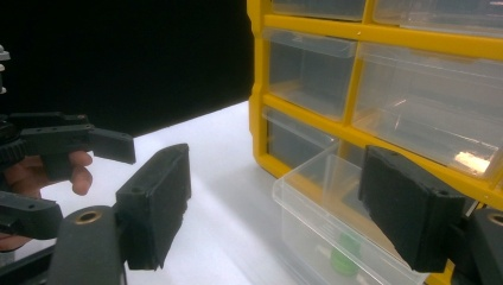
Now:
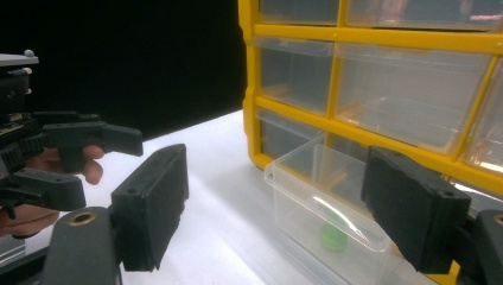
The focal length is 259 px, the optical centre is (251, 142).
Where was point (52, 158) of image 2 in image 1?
[35, 164]
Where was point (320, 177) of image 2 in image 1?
[332, 189]
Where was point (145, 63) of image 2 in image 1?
[144, 51]
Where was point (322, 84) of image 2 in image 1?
[338, 87]
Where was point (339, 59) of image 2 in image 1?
[362, 62]
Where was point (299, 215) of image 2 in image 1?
[309, 235]
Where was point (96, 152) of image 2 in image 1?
[84, 158]
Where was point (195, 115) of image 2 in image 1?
[197, 107]
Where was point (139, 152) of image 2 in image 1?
[131, 159]
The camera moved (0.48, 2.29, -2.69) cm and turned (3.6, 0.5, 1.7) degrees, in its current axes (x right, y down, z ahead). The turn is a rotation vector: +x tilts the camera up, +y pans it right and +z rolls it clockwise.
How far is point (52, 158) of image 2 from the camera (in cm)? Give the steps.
Match in image 1: (35, 164)
Lens distortion: small
With the camera's turn undone = (35, 164) rotated by (-3.6, -0.5, -1.7) degrees = (30, 187)
Parallax in y = 187 - 158 = 29 px
Pixels from centre = 187 - 142 = 45 px
Depth = (focal length * move down - pixels from centre * move ahead) / parallax = (259 * 2.29 - 45 * (-2.69)) / 29 = (593.11 - (-121.05)) / 29 = 714.16 / 29 = 24.6 cm
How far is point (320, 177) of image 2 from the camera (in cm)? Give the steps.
Match in image 1: (332, 189)
Lens distortion: small
With the camera's turn undone = (332, 189) rotated by (-3.6, -0.5, -1.7) degrees = (332, 203)
Parallax in y = 203 - 177 = 26 px
Pixels from centre = 203 - 142 = 61 px
Depth = (focal length * move down - pixels from centre * move ahead) / parallax = (259 * 2.29 - 61 * (-2.69)) / 26 = (593.11 - (-164.09)) / 26 = 757.2 / 26 = 29.1 cm
